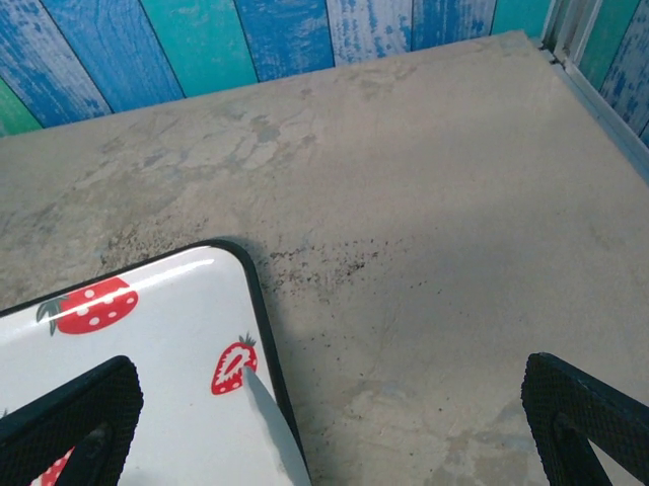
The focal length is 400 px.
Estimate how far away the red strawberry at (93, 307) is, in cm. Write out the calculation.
True span ≈ 7.3 cm
Opposite edges: (49, 323), (135, 292)
Span in pixels = √((135 − 49)² + (323 − 292)²) = 91 px
Depth = focal length × true span / span in pixels = 400 × 7.3 / 91 = 32.1 cm
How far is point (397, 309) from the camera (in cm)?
28.3
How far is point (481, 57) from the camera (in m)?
0.435
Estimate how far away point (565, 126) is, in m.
0.358
